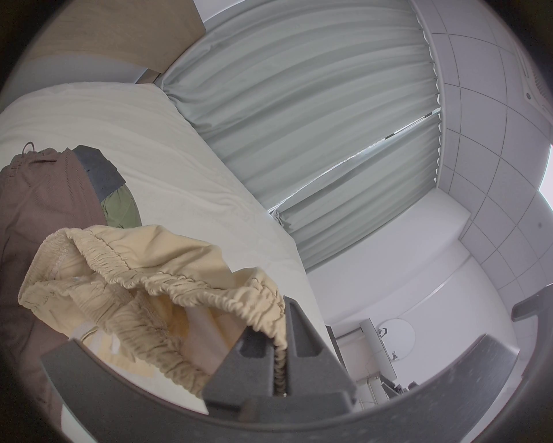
Answer this for the image: the surface at (157,112) closer to the camera than the surface at (283,227)?

Yep

What's the distance to the surface at (212,93) from the camera position in centimeters? Write numbers in words.

Seventy-five centimetres

Quick one: depth of the surface at (255,213) in centimeters? Write numbers in words.

One hundred nine centimetres

Along the viewing direction, how far away is the surface at (350,269) in centimeters? Write numbers in words.

Two hundred three centimetres

So how far is the surface at (257,237) from the surface at (157,112) in centimeters? Write numbers in words.

Eighty-nine centimetres

How far off is the surface at (255,213) from the surface at (291,195) in centimeters? Write numbers in words.

Forty-eight centimetres

farther from camera: the surface at (257,237) than the surface at (291,195)?

Nope

